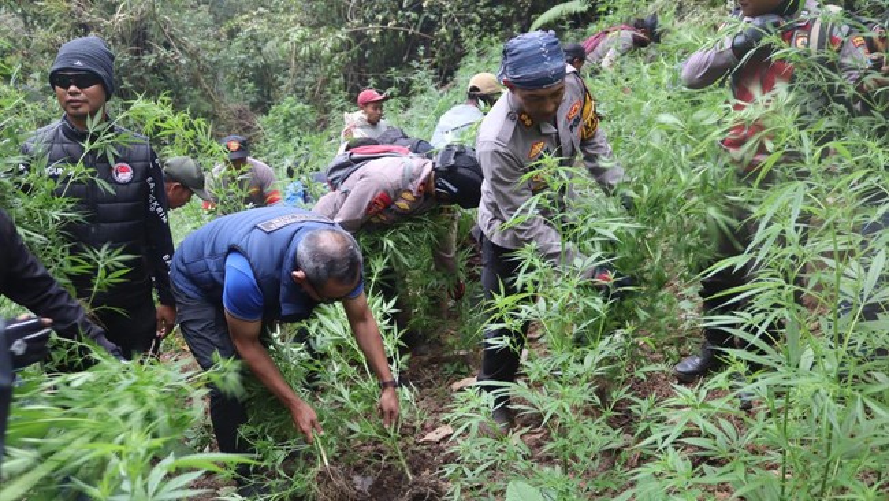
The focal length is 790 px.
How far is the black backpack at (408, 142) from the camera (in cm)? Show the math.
Opposite edges: (381, 133), (433, 147)
True size ≈ 36.5 cm
Size in the image = √((433 - 381)² + (147 - 133)²) = 54 px
Distance from the camera = focal length · true size / size in the image = 790 · 36.5 / 54 = 534.0 cm
